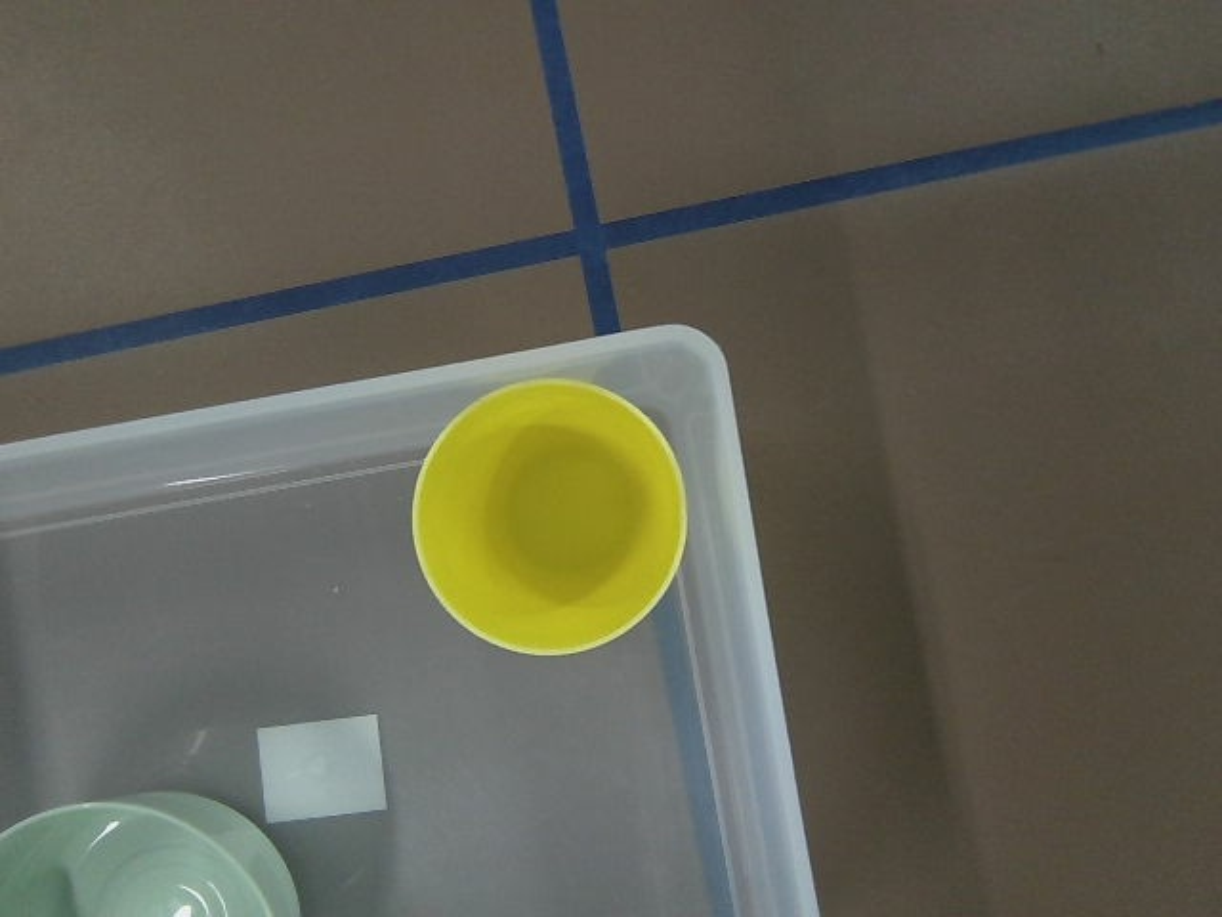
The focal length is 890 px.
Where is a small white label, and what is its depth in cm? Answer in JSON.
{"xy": [319, 765], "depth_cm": 32.6}
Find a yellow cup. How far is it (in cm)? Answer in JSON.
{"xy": [548, 511], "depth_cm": 30.7}
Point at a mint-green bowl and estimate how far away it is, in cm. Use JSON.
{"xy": [149, 854], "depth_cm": 32.3}
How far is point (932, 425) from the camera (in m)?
0.332
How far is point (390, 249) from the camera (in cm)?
33.6
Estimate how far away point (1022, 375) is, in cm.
33.3
